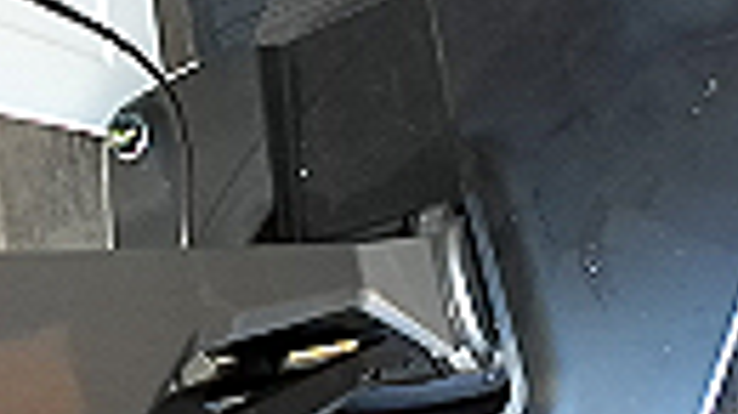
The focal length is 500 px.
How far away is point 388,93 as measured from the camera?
50.6 centimetres

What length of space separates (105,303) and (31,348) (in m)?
0.020

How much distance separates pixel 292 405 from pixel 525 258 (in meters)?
0.252

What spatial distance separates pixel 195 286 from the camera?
0.498 feet

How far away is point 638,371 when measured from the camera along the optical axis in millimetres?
340

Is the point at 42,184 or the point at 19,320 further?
the point at 42,184

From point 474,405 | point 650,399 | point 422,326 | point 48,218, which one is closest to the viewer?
point 422,326

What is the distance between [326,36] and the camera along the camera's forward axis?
1.859ft

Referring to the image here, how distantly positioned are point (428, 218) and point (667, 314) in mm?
185

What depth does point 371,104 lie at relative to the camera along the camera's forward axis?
0.512 m

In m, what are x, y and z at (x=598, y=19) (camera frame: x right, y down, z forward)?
(0.185, -0.150, 0.398)

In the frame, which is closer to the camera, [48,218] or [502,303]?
[502,303]

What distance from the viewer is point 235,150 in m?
0.533

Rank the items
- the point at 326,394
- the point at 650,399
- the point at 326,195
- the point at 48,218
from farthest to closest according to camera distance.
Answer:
the point at 48,218, the point at 326,195, the point at 650,399, the point at 326,394

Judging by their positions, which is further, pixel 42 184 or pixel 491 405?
pixel 42 184

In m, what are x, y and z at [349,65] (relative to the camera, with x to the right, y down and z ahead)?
(-0.020, -0.151, 0.541)

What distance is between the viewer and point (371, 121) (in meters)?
0.506

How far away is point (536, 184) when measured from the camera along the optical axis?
39.4 centimetres

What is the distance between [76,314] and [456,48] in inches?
15.66

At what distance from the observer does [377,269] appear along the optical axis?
0.264m

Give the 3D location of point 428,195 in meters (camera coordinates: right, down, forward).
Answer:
(0.056, -0.010, 0.457)

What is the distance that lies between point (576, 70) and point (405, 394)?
12.49 inches

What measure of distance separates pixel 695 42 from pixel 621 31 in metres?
0.053
